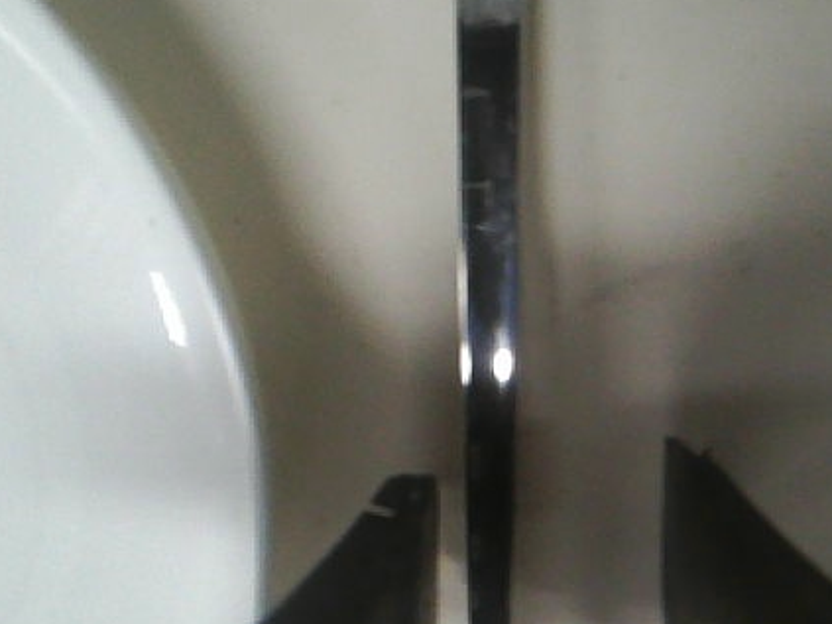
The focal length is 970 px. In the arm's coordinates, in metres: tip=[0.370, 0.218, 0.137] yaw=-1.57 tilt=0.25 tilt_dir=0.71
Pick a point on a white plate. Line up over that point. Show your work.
White plate: at (85, 443)
Going straight down, the gripper lands at: (578, 496)
Error right in the image ≈ -0.066 m
Error up in the image ≈ 0.008 m
Image right, in the arm's axes = (cos(yaw), sin(yaw)) = (cos(-1.57), sin(-1.57)) = (0.001, -1.000)
Image up, in the arm's axes = (-sin(yaw), cos(yaw)) = (1.000, 0.001)
Move = error right × image right + error up × image up = -0.066 × (0.001, -1.000) + 0.008 × (1.000, 0.001) = (0.008, 0.066) m
Goal = tip + move = (0.370, 0.218) + (0.008, 0.066) = (0.378, 0.284) m
Length of the move = √(0.008² + 0.066²) = 0.066 m
Lined up to begin with (within 0.02 m)? 0.066 ≥ 0.02, so no
